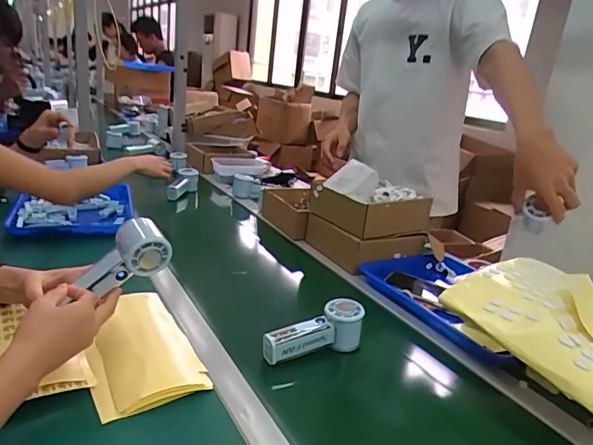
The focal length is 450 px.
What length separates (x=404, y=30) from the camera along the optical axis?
113.2 cm

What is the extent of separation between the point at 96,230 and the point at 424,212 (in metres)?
0.687

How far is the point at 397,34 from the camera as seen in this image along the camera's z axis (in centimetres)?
115.3

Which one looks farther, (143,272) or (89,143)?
(89,143)

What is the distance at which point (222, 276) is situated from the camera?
149.9 centimetres

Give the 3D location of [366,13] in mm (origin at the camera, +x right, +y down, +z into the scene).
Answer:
(201, -599, 1302)

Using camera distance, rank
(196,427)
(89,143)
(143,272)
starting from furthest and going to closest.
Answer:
(89,143) > (143,272) > (196,427)

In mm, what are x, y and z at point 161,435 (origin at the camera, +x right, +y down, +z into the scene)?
(-146, 228, 488)

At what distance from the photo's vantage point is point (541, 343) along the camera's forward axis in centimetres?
53.5

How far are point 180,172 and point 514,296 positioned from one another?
95.2 centimetres

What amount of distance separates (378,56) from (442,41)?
0.187 m

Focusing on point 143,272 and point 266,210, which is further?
point 266,210

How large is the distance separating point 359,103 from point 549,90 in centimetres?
54.7

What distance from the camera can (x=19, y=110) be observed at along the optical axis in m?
1.714

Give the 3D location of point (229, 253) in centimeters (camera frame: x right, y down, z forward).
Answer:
(-21.8, 10.1, 147.6)

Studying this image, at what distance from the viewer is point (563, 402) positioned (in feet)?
1.947

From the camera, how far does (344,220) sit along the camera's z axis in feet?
3.043

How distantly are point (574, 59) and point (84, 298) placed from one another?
0.916 m

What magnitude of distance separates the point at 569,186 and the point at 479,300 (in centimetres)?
27.5

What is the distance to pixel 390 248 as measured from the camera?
91.1 centimetres

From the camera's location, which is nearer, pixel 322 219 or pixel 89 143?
pixel 322 219

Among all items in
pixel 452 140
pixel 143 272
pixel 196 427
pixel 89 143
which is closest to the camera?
pixel 196 427

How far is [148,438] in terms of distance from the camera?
0.484m
